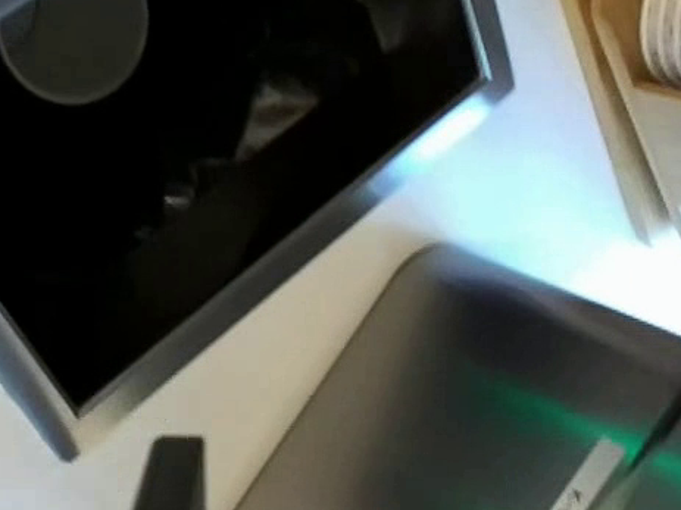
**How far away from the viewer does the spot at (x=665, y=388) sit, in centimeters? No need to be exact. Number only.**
43

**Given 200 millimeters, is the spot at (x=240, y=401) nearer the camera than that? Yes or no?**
no

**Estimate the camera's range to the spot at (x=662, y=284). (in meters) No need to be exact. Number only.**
0.69

